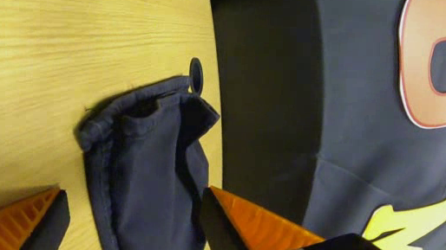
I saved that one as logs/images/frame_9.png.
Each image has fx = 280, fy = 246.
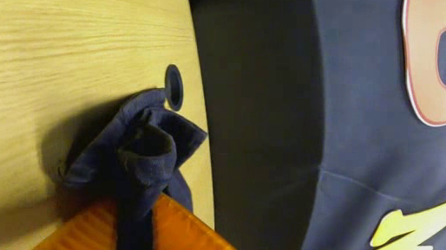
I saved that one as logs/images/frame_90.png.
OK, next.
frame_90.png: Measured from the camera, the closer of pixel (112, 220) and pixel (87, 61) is pixel (112, 220).
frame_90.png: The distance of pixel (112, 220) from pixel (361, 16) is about 37 cm.
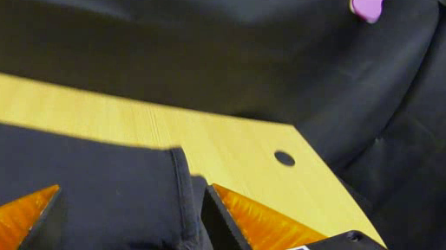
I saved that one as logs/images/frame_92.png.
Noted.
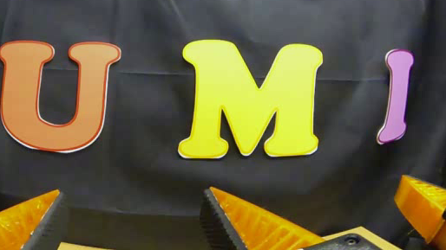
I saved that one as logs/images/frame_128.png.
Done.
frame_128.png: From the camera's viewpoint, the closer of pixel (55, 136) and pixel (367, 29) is pixel (55, 136).
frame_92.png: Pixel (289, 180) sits 52 cm from the camera.
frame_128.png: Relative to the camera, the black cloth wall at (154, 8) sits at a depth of 52 cm.
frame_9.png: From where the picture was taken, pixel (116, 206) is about 18 cm away.
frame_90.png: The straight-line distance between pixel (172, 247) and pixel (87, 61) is 13 cm.
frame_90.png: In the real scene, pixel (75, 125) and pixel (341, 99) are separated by 33 cm, point to point.
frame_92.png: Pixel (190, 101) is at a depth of 53 cm.
